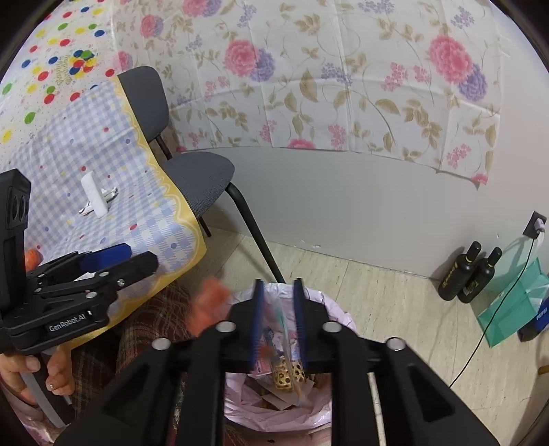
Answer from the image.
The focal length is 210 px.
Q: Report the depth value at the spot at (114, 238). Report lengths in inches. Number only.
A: 10.5
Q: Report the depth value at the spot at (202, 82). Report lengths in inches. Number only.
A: 19.2
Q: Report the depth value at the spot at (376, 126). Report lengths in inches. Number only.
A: 15.6
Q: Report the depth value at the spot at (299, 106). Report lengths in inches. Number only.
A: 17.5
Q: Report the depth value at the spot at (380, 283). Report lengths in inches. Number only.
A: 25.4
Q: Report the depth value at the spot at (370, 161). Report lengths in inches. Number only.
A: 18.3
